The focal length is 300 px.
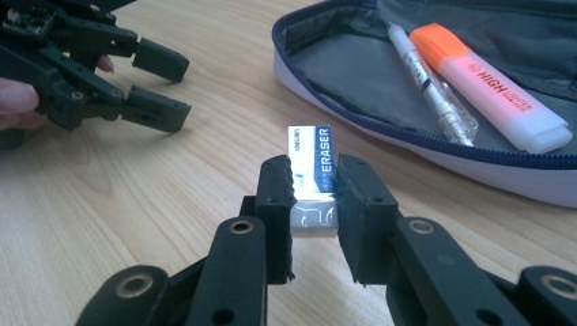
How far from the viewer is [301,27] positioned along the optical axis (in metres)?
0.23

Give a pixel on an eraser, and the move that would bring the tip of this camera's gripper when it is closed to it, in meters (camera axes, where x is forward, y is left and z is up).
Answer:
(313, 169), offset (-0.014, 0.000, 0.004)

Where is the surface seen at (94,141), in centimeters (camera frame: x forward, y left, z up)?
(22.3, 14.7, 1.6)

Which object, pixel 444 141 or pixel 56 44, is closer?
pixel 444 141

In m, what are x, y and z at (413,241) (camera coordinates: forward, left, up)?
(0.064, -0.027, -0.017)

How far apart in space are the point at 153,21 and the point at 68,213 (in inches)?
10.69

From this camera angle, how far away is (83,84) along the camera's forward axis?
17.2 cm

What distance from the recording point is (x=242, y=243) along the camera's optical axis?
6.4 centimetres

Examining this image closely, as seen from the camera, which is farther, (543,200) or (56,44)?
(56,44)

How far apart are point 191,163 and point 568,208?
0.21m

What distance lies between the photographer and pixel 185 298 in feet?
0.20

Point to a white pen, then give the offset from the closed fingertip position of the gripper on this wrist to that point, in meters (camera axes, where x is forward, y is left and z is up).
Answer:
(427, 84), offset (0.070, -0.078, 0.055)

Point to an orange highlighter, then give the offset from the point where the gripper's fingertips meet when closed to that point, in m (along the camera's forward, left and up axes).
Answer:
(491, 88), offset (0.061, -0.111, 0.050)

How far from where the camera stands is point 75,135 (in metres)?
0.23

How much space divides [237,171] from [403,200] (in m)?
0.10

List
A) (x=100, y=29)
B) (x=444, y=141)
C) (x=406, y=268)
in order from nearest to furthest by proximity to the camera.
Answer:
(x=406, y=268), (x=444, y=141), (x=100, y=29)

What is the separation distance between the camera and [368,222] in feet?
0.24

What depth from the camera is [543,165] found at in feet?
0.39

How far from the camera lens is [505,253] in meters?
0.13

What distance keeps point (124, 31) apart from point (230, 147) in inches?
5.07
